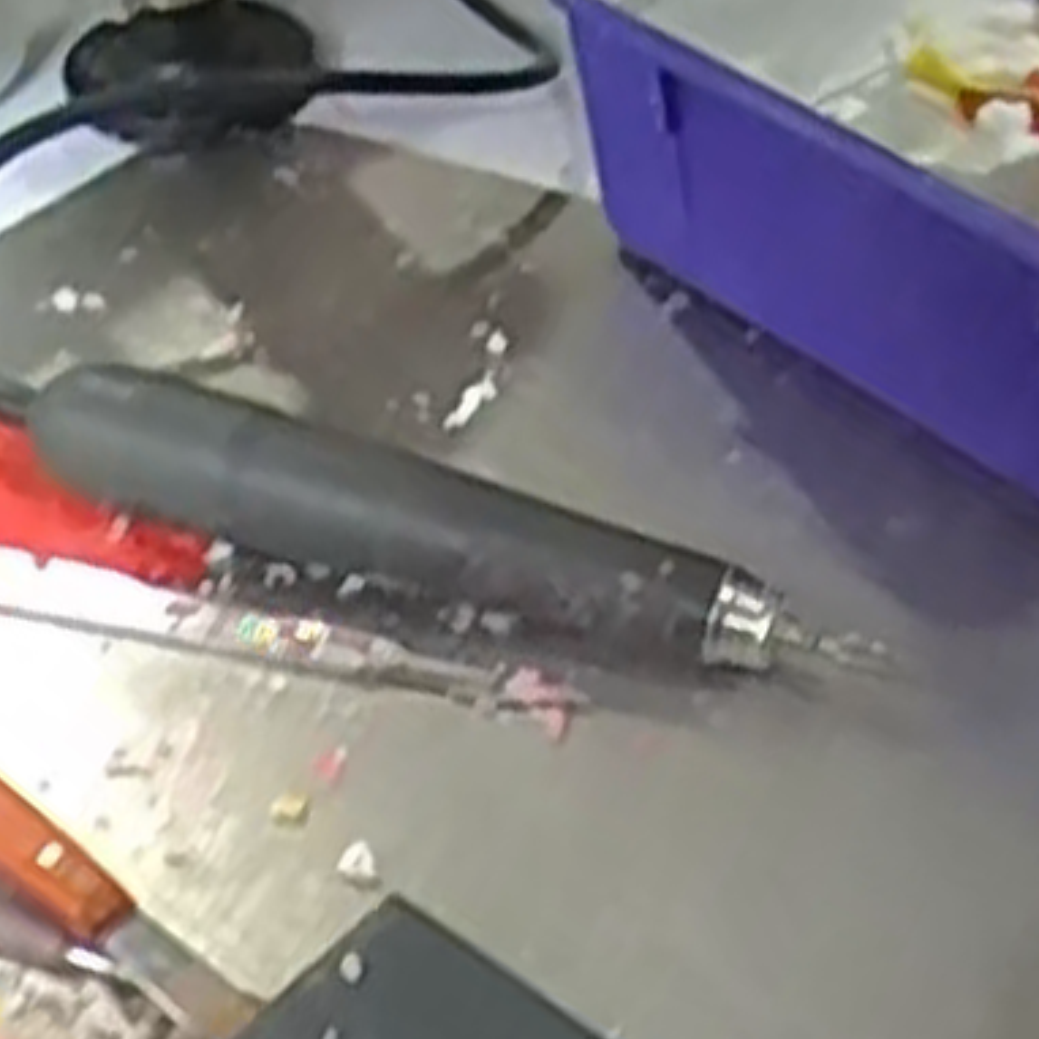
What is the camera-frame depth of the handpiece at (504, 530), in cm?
36.5
